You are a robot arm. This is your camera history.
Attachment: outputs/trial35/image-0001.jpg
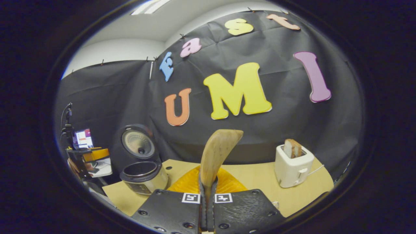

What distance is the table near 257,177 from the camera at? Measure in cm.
44.6 cm
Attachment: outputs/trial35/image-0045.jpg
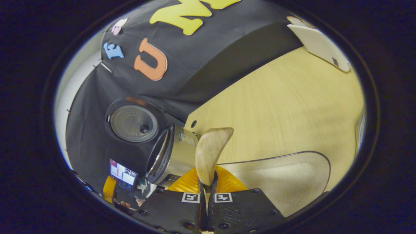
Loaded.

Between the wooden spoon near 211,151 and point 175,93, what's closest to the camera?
the wooden spoon near 211,151
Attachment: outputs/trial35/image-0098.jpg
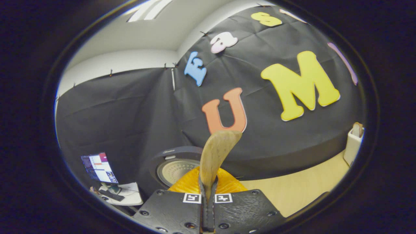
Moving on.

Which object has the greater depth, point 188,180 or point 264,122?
point 264,122
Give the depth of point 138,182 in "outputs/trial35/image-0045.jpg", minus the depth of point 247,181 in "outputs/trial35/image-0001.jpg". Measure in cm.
9.0 cm
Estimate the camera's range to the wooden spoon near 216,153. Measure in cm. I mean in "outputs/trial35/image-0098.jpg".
9.2 cm
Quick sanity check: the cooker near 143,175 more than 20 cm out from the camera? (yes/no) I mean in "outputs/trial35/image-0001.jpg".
yes
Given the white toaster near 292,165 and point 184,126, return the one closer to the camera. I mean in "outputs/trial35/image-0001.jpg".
the white toaster near 292,165
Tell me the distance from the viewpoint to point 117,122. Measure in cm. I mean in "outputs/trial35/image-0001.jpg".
75.9 cm
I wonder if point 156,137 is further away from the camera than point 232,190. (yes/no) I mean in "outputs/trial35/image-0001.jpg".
yes
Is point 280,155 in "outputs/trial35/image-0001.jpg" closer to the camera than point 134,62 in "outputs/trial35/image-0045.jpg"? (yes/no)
yes
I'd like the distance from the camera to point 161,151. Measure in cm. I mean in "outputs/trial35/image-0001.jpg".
110.3 cm
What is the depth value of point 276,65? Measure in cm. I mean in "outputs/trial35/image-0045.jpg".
31.0 cm
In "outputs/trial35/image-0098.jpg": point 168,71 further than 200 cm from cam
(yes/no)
no
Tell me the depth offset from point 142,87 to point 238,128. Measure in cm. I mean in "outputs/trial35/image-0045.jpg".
-39.7 cm
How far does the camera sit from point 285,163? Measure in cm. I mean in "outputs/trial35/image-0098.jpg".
42.4 cm
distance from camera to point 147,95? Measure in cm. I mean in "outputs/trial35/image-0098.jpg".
89.6 cm
